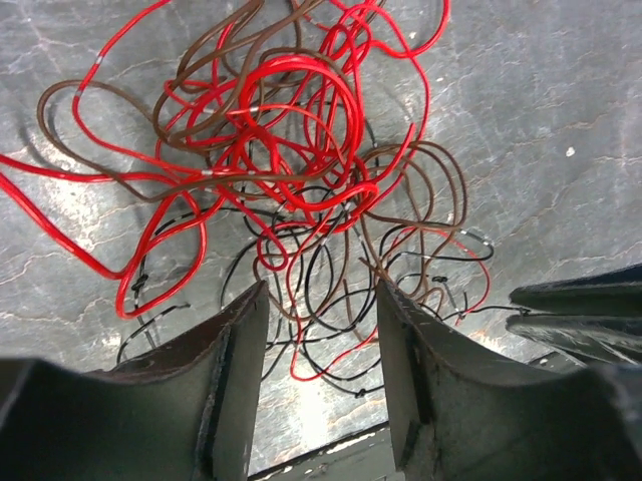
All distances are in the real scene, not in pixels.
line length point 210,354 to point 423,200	6.2 inches.
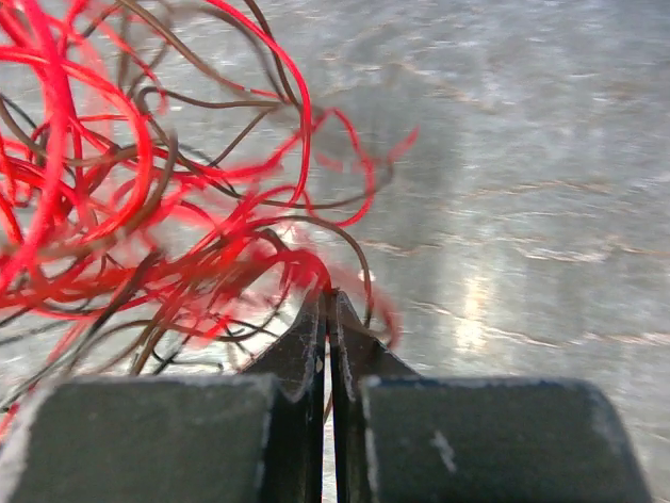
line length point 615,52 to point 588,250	3.4 inches.
